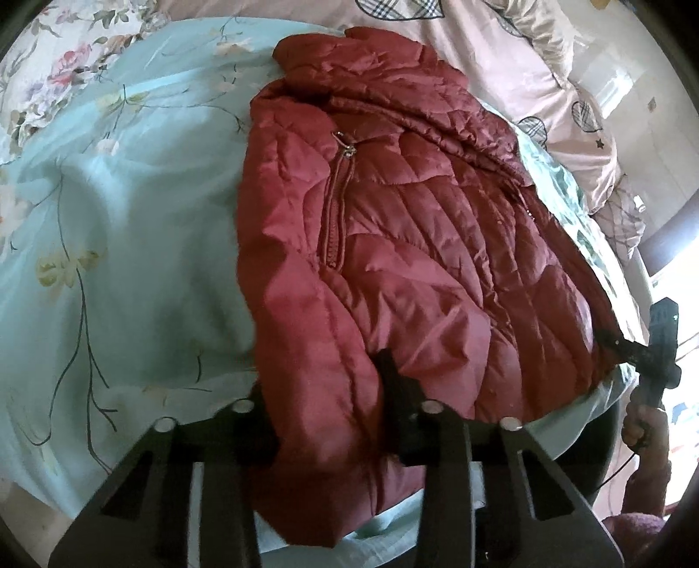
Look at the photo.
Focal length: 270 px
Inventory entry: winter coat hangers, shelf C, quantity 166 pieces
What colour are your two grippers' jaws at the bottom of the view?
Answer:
Mostly black
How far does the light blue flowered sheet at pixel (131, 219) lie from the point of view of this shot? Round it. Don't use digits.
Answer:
Six inches.
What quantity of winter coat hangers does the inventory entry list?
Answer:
166 pieces
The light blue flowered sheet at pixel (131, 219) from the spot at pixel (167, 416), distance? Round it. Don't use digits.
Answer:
Five inches.
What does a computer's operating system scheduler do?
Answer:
It decides which program or task gets to use the processor and when.
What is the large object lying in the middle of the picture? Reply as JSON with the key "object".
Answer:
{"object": "quilted jacket"}
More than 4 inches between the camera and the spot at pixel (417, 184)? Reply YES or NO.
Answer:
YES.
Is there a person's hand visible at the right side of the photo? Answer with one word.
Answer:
Yes
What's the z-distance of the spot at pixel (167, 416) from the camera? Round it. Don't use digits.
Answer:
Four inches.
